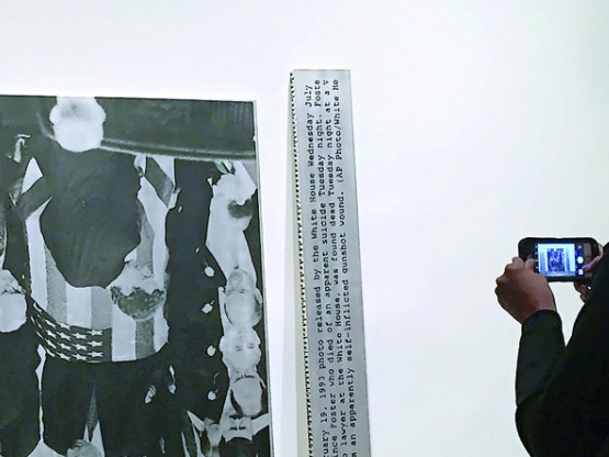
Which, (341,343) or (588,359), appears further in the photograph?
(341,343)

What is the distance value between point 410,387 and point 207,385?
86 centimetres

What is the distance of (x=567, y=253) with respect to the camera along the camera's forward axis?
7.21 feet

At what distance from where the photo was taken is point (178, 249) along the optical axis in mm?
3865

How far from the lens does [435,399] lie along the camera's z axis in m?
4.33

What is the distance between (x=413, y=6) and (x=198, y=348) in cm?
152

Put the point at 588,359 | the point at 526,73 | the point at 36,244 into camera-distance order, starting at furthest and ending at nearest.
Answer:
the point at 526,73 → the point at 36,244 → the point at 588,359

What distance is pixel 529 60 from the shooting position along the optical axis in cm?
449

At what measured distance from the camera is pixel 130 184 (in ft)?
12.6

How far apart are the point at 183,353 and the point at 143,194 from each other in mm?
557

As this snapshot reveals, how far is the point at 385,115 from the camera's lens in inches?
168

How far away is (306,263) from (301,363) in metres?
0.37

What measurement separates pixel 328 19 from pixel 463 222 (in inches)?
36.0

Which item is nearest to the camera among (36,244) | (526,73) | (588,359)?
(588,359)

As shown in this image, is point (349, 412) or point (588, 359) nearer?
point (588, 359)

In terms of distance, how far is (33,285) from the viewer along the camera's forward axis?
3.66 meters

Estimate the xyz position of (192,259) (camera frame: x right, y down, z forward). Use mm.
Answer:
(-385, 107, 3879)

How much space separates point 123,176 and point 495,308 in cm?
155

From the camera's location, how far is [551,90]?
4527 mm

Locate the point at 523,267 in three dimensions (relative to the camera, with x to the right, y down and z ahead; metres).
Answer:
(0.36, 0.07, 1.93)

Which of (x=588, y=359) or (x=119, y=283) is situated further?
(x=119, y=283)

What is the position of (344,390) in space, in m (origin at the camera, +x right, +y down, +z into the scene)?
(0.14, 0.58, 4.03)

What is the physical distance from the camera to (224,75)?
13.2 ft
